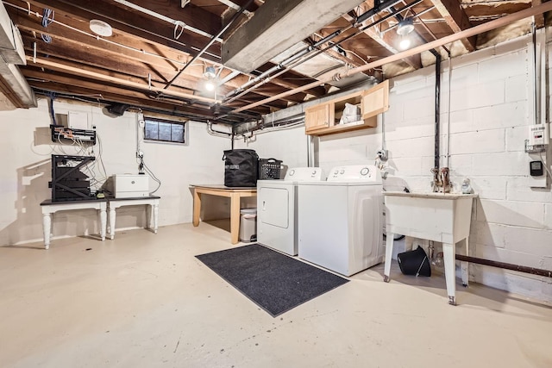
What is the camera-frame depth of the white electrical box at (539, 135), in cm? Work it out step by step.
Edge pixels: (538, 124), (538, 145)
True span across the line of sight ≈ 16.7 cm
Span in pixels = 145 − 124 = 21 px
Focal length ≈ 230 px
Depth = focal length × true span / span in pixels = 230 × 16.7 / 21 = 182.9 cm
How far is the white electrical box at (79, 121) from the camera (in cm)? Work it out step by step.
Edge pixels: (67, 120), (88, 120)
True span across the line of sight ≈ 32.0 cm
Span in pixels = 88 − 67 = 21 px
Depth = focal length × true span / span in pixels = 230 × 32.0 / 21 = 350.5 cm
